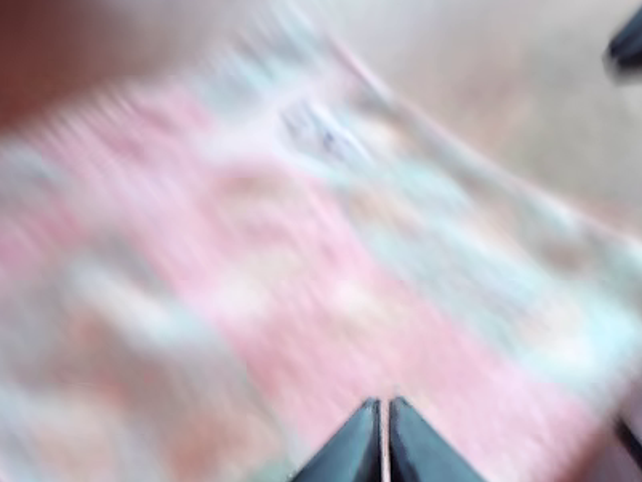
Of the two, the spot at pixel x=509, y=457 and the spot at pixel x=290, y=146, which one is farther back?
a. the spot at pixel x=509, y=457
b. the spot at pixel x=290, y=146
b
Give the 3D distance separating the spot at pixel x=503, y=287 and the towel @ x=271, y=287.
a. 9.8 centimetres
b. 17.1 centimetres
a
Estimate the distance from the camera to the towel @ x=271, y=287.
a. 14.5 centimetres
b. 53.5 centimetres
c. 7.5 centimetres
d. 27.8 centimetres
d
I need to know: is the spot at pixel x=418, y=266 over 20 centimetres from the camera?
a. Yes
b. No
a
If I'm looking through this camera, how far away is the spot at pixel x=85, y=292?
a. 6.7 centimetres
b. 13.3 centimetres
c. 26.3 centimetres
d. 52.2 centimetres
c
Quick one: depth of the spot at pixel x=503, y=287?
a. 30.0 centimetres
b. 5.1 centimetres
c. 9.2 centimetres
d. 16.6 centimetres
a
So how far away from us is the spot at pixel x=596, y=71 in this picture?
a. 15.1 centimetres
b. 67.4 centimetres
c. 41.0 centimetres
d. 24.9 centimetres
c
